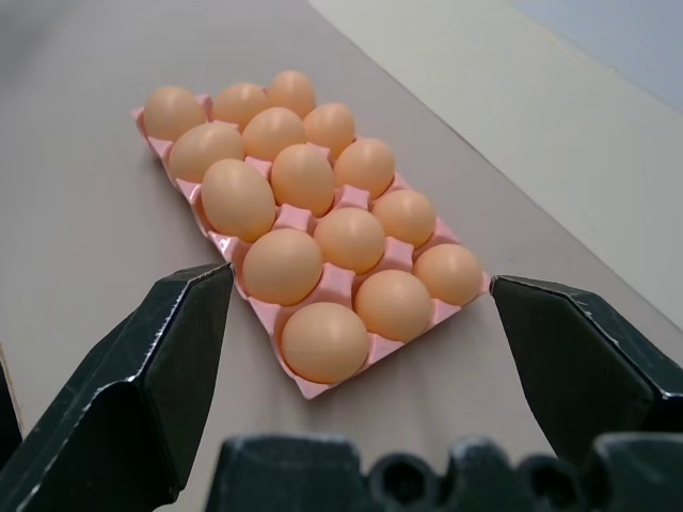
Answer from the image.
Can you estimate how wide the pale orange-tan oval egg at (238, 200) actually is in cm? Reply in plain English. About 4.4 cm across.
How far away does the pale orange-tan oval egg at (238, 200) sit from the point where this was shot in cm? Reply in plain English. Depth: 23.0 cm.
